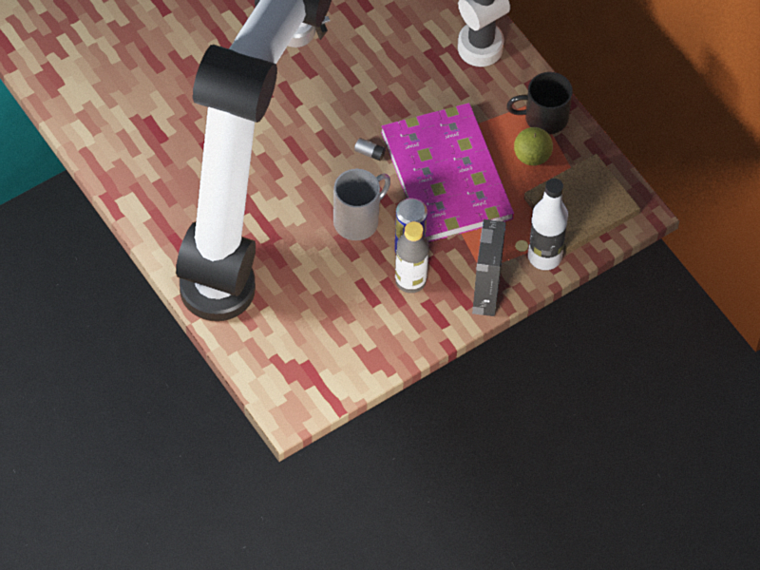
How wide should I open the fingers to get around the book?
From the image, the width of the book is estimated at 0.17 m.
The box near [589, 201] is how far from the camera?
From where the picture was taken, the box near [589, 201] is about 5.34 m away.
